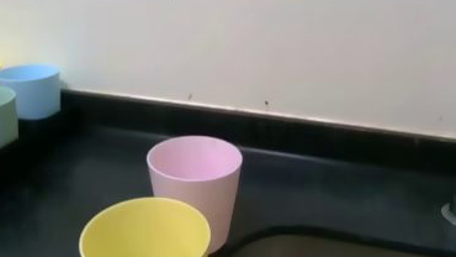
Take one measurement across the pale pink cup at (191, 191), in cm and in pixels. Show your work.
True size: about 6.6 cm
Edges: (152, 184), (234, 199)
Size in the image = sqrt((234 - 152)^2 + (199 - 184)^2) = 83 px
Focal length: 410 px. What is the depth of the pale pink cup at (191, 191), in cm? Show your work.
Distance = focal length * true size / size in the image = 410 * 6.6 / 83 = 32.6 cm
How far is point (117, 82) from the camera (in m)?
0.540
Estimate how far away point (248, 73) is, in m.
0.490
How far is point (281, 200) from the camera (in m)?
0.417
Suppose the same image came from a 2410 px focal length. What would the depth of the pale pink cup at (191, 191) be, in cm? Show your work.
Distance = focal length * true size / size in the image = 2410 * 6.6 / 83 = 191.6 cm
